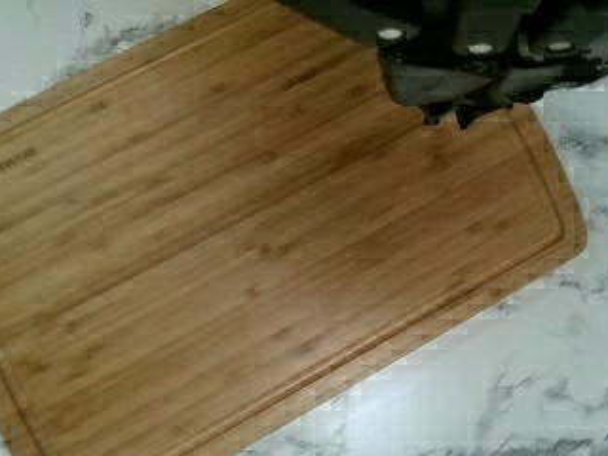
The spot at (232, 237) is 0.6 inches above the countertop.
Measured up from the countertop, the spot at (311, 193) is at 0.6 inches.
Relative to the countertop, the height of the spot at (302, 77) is 0.6 inches.
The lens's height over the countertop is 16.5 inches.
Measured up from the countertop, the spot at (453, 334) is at 0.0 inches.
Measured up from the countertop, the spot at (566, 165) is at 0.0 inches.
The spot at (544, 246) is 0.6 inches above the countertop.
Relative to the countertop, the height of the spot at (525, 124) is 0.7 inches.
